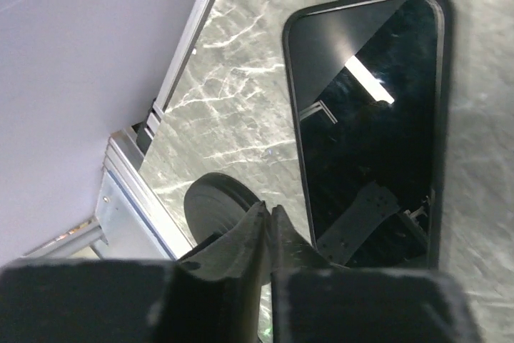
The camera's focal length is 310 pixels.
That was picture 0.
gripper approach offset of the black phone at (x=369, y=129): 1.2 in
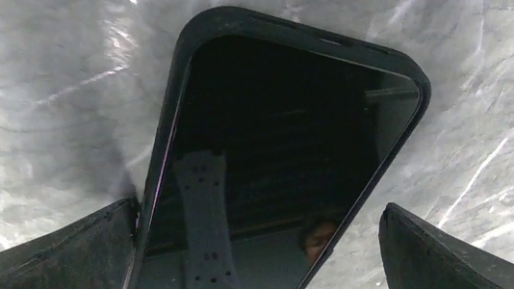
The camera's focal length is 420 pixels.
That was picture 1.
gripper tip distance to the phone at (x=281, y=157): 1.0 in
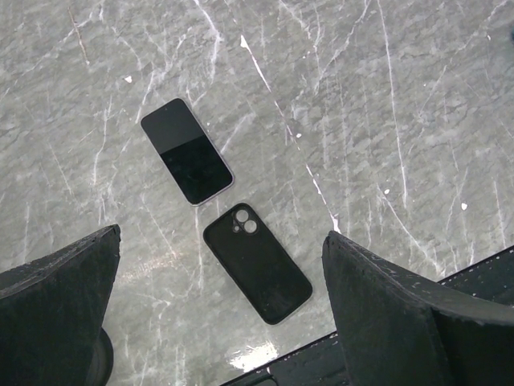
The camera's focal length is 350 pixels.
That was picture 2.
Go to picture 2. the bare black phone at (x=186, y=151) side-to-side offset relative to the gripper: 2.5 in to the left
